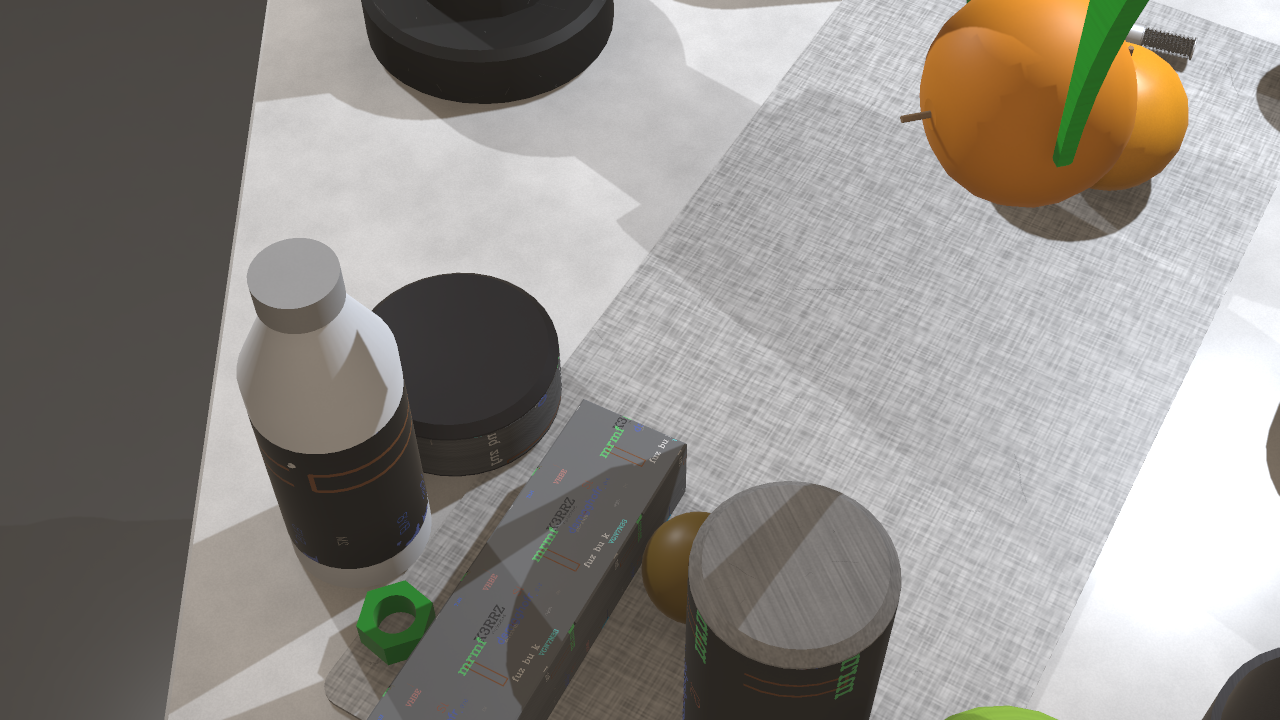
1. What's the range from the camera to the can @ (x=474, y=369)? Roughly is fine. Write numbers in words.
six hundred sixty-one millimetres
2. Estimate the distance that separates the bottle @ (x=332, y=419) and the nut @ (x=387, y=606). Roughly is fine. Write numbers in words.
one hundred six millimetres
3. Which is closest to the camera between the bottle @ (x=332, y=419) and the point at (x=550, y=71)?
the bottle @ (x=332, y=419)
4. Pick the nearer of the nut @ (x=387, y=606) and the point at (x=954, y=34).
the point at (x=954, y=34)
5. Find the depth of the point at (x=301, y=3). Roughly is fine. Write numbers in words.
eight hundred forty-eight millimetres
6. Please determine how far apart the point at (x=550, y=71) and the can @ (x=474, y=369) are. Roughly is fine. Write numbers in words.
one hundred ninety-six millimetres
7. Camera distance of the point at (x=697, y=318)? Roughly is fine. Write numbers in words.
seven hundred twenty-one millimetres
8. I'd like the distance from the camera to the point at (x=263, y=438). Roughly is fine. Write numbers in words.
five hundred seventy-two millimetres
